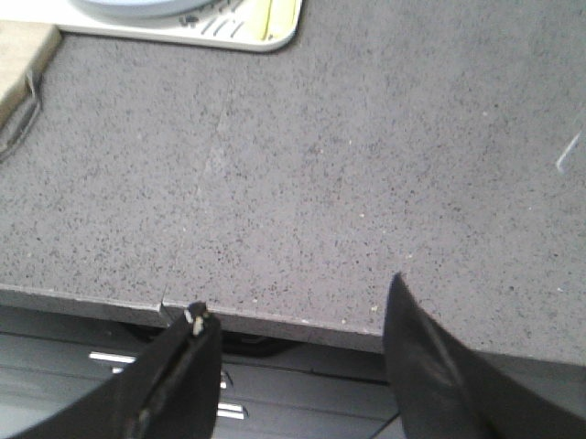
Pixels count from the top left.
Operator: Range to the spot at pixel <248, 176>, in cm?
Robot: Looks like 35.7 cm.
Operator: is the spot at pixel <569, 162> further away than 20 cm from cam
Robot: Yes
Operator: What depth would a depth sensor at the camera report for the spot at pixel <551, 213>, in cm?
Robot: It's 33.8 cm away.
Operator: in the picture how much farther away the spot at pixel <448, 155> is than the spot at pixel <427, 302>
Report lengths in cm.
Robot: About 6.6 cm further away.
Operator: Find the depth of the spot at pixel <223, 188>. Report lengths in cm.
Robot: Estimated at 35.0 cm.
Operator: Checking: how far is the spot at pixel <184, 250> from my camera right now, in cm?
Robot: About 32.2 cm.
